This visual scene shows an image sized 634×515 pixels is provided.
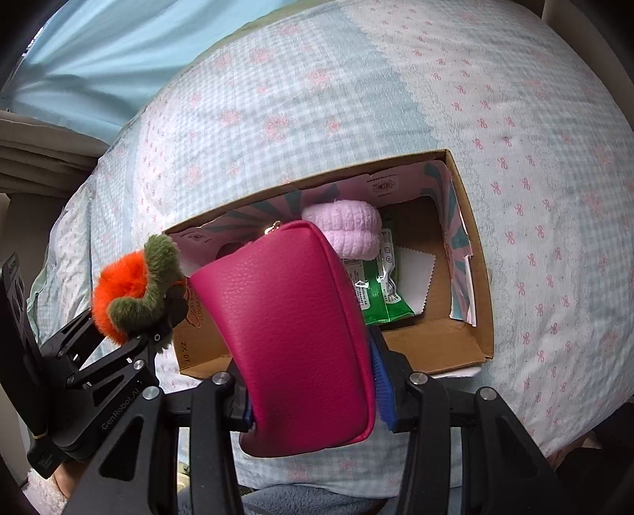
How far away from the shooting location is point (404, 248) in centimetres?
25.3

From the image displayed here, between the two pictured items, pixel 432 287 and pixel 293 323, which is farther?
pixel 432 287

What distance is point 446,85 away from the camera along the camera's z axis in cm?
22.8

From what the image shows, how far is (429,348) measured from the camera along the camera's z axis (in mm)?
185

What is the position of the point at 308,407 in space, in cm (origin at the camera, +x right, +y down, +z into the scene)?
(-0.3, 5.0, 7.9)

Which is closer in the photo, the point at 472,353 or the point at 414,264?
the point at 472,353

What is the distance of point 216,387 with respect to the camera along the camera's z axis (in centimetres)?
7.1

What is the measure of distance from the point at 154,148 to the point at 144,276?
0.498 m

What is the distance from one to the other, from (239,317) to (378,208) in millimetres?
216

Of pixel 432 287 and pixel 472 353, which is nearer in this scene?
pixel 472 353

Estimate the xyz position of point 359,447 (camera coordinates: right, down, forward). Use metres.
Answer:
(0.055, 0.236, 0.260)

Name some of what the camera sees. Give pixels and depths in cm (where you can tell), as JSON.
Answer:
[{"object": "magenta leather-look pouch", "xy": [301, 317], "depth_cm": 8.5}, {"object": "lilac plush roll", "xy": [348, 226], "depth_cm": 19.9}, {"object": "light blue cloth", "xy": [111, 51]}, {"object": "green packet", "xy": [380, 297], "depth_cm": 22.5}, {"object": "orange plush", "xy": [126, 293], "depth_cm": 11.7}]

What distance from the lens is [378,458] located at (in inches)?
9.84

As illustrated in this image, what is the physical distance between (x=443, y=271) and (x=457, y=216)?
0.089m

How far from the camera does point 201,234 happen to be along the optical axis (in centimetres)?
26.8

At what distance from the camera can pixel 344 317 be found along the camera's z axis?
9.0 centimetres

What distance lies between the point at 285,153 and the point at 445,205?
0.726 ft

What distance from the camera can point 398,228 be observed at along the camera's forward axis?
25.4 centimetres
